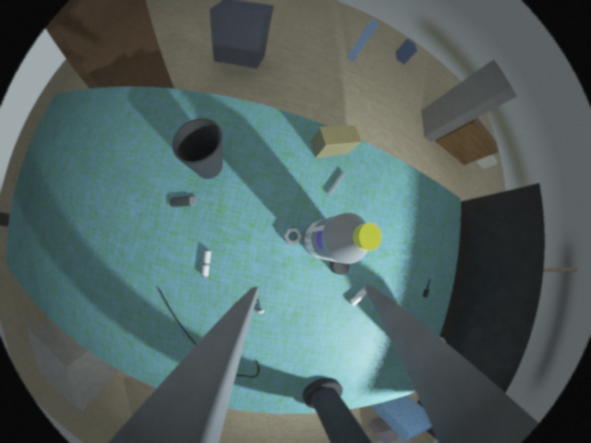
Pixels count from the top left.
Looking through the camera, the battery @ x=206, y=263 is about 29.4 centimetres away.
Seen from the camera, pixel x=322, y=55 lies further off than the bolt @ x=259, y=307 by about 127.2 centimetres.
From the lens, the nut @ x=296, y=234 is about 33.6 centimetres away.
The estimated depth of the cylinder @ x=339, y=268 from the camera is 33.4 centimetres.
